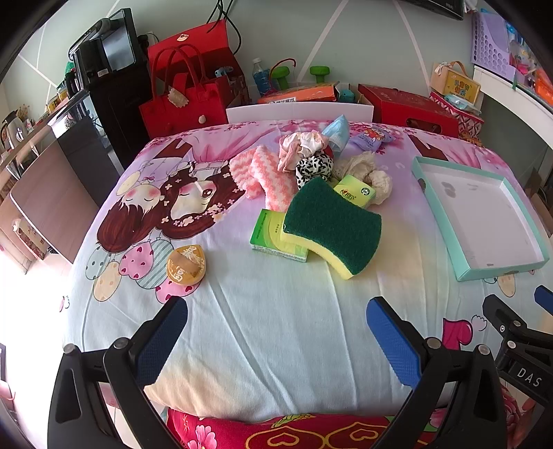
By how much does the camera's distance to the spot at pixel column 144, row 131 exceed its distance to the spot at pixel column 352, row 215?
Just about 14.3 inches.
Quick one: depth of the spot at pixel column 376, row 221?
Its depth is about 8.3 inches.
Which has the larger distance to the camera, the spot at pixel column 222, row 324 or the spot at pixel column 263, row 193?
The spot at pixel column 263, row 193 lies farther out.
camera to the spot at pixel column 170, row 367 distance pls
Looks like 6.8 inches.
